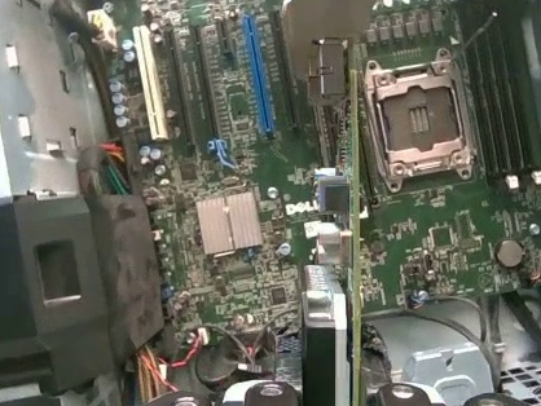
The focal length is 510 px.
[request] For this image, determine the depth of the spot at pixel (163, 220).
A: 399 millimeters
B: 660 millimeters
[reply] A
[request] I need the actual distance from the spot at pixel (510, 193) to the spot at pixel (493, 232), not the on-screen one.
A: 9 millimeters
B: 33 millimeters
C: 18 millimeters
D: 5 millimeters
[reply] B
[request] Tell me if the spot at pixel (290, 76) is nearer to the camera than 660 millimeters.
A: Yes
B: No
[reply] A
